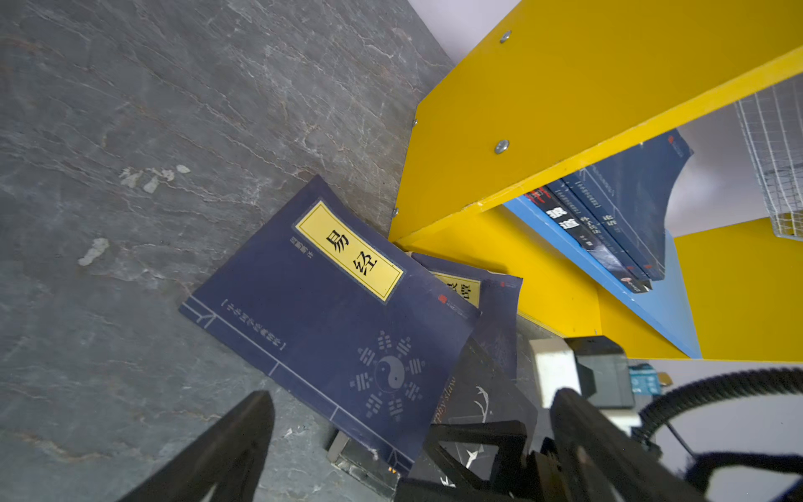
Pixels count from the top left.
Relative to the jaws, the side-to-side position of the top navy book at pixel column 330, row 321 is 5.6 cm left.
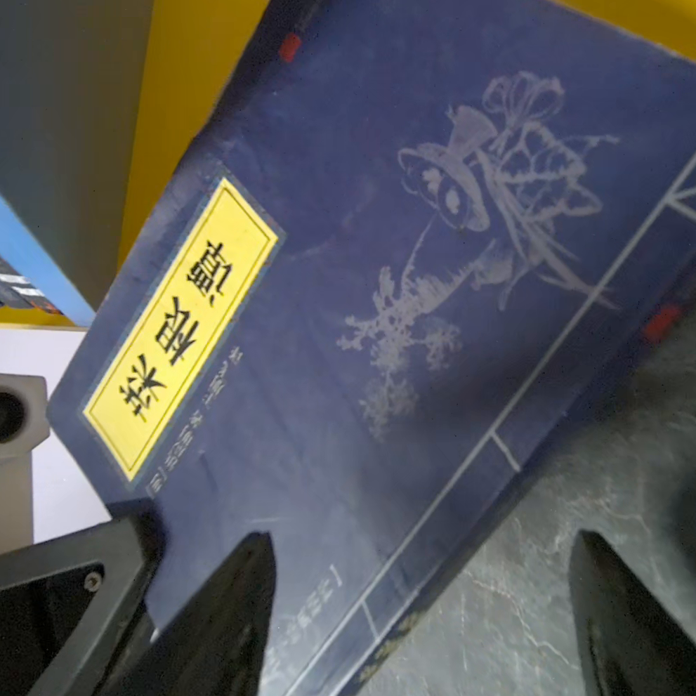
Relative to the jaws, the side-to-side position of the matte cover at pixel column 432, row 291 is 0.4 cm right.
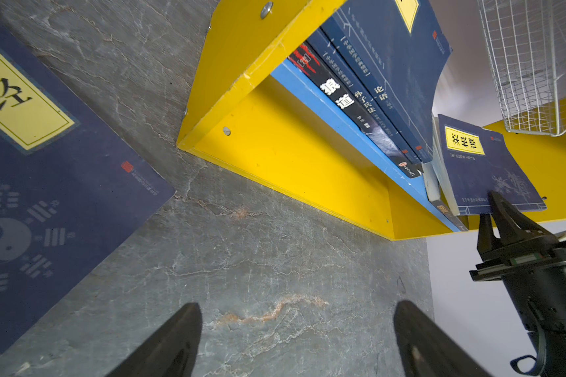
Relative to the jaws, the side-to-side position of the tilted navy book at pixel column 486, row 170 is 28.9 cm right.
